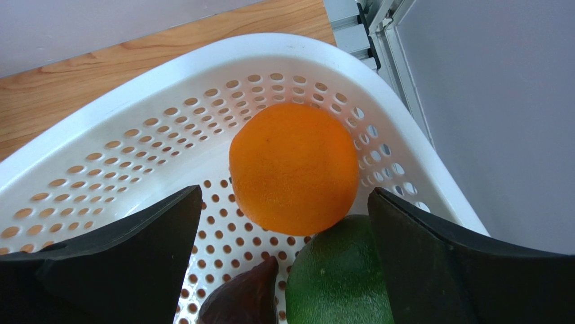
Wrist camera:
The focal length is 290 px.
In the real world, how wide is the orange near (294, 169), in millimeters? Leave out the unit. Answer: 66
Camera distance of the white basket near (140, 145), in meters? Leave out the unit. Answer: 0.162
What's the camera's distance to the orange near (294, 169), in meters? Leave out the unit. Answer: 0.139
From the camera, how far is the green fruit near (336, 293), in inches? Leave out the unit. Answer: 5.7
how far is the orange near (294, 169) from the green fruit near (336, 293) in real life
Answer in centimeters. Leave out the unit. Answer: 6.6
